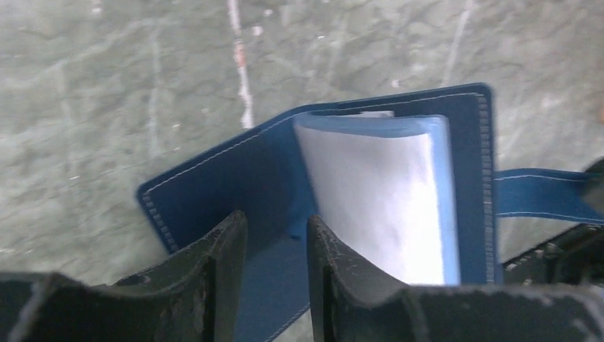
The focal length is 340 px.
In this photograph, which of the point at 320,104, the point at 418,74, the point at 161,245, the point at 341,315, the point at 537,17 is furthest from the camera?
the point at 537,17

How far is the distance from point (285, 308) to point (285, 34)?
14.1cm

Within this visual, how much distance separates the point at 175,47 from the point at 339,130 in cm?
7.1

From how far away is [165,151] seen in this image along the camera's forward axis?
13.8cm

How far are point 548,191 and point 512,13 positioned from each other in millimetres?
140

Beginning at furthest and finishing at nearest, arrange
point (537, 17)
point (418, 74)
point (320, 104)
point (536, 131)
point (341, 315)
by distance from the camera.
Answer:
point (536, 131)
point (537, 17)
point (418, 74)
point (320, 104)
point (341, 315)

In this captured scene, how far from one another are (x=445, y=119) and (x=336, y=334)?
0.09 meters

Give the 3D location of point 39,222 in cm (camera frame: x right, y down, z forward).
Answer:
(-9.8, 1.9, 12.3)

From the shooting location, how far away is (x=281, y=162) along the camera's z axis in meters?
0.17

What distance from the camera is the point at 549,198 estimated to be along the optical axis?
0.428 feet

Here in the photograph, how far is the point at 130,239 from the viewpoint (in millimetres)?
140

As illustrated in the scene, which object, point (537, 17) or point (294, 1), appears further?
point (537, 17)

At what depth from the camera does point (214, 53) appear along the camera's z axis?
0.14 m

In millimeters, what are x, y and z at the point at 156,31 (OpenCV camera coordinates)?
(-54, -52, 126)

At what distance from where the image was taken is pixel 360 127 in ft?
0.43

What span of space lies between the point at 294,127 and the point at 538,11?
18.8cm

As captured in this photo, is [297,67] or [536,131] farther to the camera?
[536,131]

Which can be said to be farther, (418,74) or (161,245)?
(418,74)

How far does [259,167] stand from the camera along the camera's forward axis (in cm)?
16.0

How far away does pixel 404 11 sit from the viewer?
17.7cm

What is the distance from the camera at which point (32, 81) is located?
0.11 m

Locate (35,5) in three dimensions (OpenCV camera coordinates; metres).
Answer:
(-0.086, -0.054, 0.107)

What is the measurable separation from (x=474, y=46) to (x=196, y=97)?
167 millimetres
